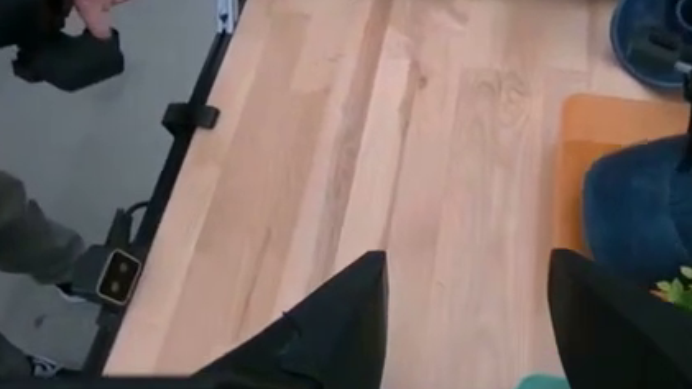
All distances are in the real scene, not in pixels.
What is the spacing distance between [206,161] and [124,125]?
4.153 feet

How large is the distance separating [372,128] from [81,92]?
153.0cm

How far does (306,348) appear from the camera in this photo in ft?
0.219

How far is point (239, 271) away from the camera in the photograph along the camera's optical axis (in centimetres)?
52.8

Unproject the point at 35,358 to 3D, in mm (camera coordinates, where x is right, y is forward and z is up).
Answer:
(-748, 1397, -399)

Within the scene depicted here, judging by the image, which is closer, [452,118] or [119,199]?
[452,118]

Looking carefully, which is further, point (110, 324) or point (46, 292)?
point (46, 292)

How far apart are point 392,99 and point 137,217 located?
11.51 inches

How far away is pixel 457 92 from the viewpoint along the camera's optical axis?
0.579 meters

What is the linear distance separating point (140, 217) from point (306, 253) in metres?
0.180

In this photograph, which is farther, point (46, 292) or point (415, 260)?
point (46, 292)

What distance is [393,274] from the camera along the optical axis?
501mm

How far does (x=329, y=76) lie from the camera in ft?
2.012

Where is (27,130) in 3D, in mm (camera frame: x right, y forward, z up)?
(-982, 1774, 202)

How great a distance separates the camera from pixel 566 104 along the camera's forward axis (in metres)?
0.512

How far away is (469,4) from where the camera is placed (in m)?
0.632

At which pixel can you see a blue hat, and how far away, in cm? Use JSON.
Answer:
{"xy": [650, 217], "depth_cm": 39.0}

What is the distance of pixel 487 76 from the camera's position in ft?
1.907
